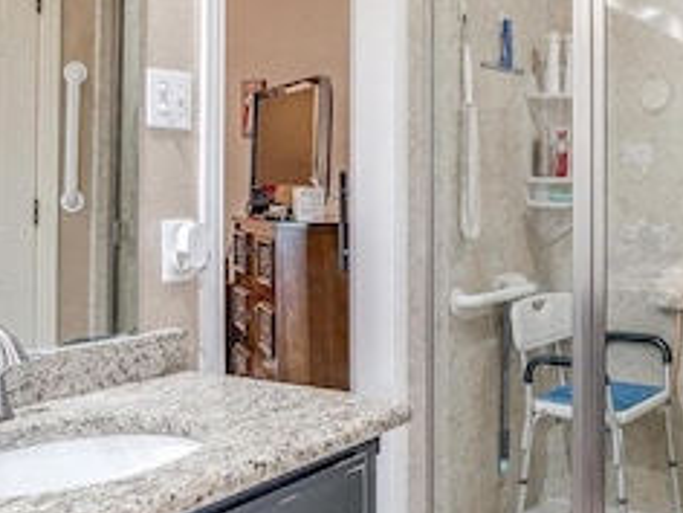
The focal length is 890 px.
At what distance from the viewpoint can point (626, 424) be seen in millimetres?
2730

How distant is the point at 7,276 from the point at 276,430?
23.0 inches

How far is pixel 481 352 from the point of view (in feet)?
9.47

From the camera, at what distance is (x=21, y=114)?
165 cm

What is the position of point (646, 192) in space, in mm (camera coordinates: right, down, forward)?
(957, -198, 2644)

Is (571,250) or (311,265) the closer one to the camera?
(571,250)

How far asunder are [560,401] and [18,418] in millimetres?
1689

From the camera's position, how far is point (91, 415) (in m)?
1.54

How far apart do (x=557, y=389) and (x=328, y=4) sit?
1853 mm

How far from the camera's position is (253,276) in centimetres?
353

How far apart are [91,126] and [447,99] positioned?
134 cm

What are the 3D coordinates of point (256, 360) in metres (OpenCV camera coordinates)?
(-0.30, 0.39, 3.53)

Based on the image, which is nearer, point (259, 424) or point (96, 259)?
point (259, 424)

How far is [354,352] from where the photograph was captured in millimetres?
2795

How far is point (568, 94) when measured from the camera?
2.59m

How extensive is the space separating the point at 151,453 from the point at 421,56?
63.6 inches

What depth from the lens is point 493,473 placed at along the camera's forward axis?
9.65ft

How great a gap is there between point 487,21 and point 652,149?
0.67 metres

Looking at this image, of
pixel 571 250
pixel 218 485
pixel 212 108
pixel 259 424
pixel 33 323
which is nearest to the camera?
pixel 218 485

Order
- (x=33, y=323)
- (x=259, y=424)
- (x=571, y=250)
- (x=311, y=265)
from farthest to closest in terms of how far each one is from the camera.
(x=311, y=265)
(x=571, y=250)
(x=33, y=323)
(x=259, y=424)

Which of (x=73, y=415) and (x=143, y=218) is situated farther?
(x=143, y=218)

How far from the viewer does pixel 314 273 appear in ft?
10.5

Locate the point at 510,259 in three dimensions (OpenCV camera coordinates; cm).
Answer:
(56, 1, 283)
